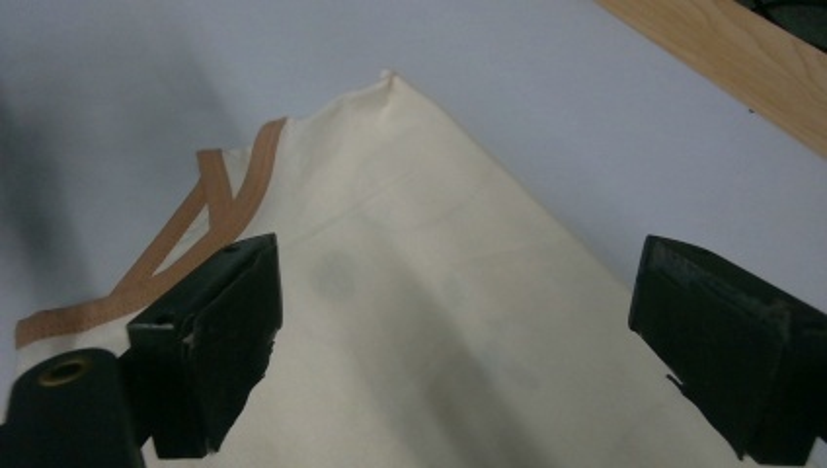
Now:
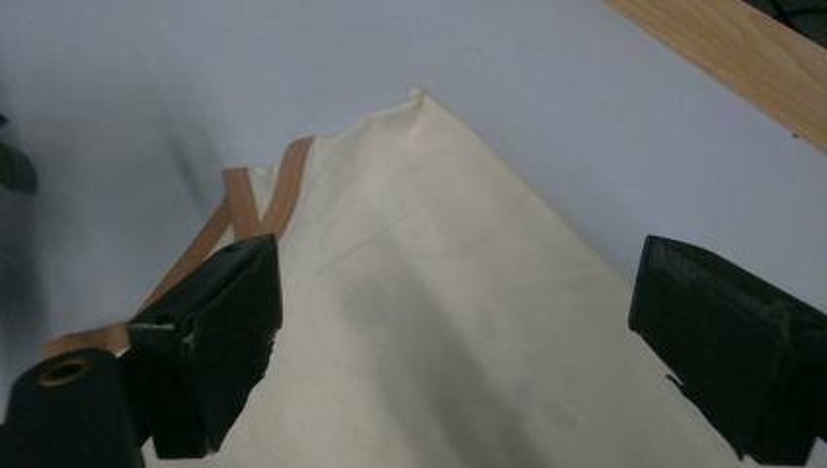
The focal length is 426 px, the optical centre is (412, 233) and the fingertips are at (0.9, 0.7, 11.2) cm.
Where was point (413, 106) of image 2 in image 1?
[383, 86]
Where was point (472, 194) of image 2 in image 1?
[442, 170]
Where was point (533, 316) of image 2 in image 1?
[499, 284]
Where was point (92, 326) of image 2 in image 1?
[70, 302]
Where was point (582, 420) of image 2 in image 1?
[546, 380]
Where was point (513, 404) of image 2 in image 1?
[480, 366]
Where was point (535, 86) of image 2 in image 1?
[506, 68]
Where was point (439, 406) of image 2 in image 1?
[410, 370]
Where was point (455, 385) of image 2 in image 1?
[425, 350]
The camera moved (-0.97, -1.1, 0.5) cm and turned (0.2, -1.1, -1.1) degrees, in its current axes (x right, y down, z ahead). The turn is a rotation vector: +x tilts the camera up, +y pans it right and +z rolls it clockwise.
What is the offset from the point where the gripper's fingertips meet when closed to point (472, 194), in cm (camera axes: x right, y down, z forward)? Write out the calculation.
In image 1: (442, 170)
Lens distortion: small
Corrected for the turn = (442, 170) rotated by (-0.2, 1.1, 1.1) degrees = (451, 172)
Disparity in y = 172 - 194 = -22 px
Pixels from centre = 172 - 233 = -61 px
Depth = (focal length * move down - pixels from centre * move ahead) / disparity = (426 * (-1.1) - (-61) * 0.5) / (-22) = (-468.6 - (-30.5)) / (-22) = -438.1 / (-22) = 19.9 cm
Right of the camera = (x - centre x) * depth / focal length = (472 - 412) * 19.9 / 426 = 2.8 cm
Down from the camera = (y - centre y) * depth / focal length = (194 - 233) * 19.9 / 426 = -1.8 cm
From the fingertips = (right, down, depth) - fingertips = (2.8, -1.8, 19.9) - (0.9, 0.7, 11.2) = (1.9, -2.5, 8.7) cm
Between the fingers? no
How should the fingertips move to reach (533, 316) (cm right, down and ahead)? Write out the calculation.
In image 1: (499, 284)
Lens distortion: small
Corrected for the turn = (499, 284) rotated by (-0.2, 1.1, 1.1) degrees = (507, 287)
Disparity in y = 287 - 316 = -29 px
Pixels from centre = 287 - 233 = 54 px
Depth = (focal length * move down - pixels from centre * move ahead) / disparity = (426 * (-1.1) - 54 * 0.5) / (-29) = (-468.6 - 27) / (-29) = -495.6 / (-29) = 17.1 cm
Right of the camera = (x - centre x) * depth / focal length = (533 - 412) * 17.1 / 426 = 4.9 cm
Down from the camera = (y - centre y) * depth / focal length = (316 - 233) * 17.1 / 426 = 3.3 cm
From the fingertips = (right, down, depth) - fingertips = (4.9, 3.3, 17.1) - (0.9, 0.7, 11.2) = (4.0, 2.6, 5.9) cm
Between the fingers? no
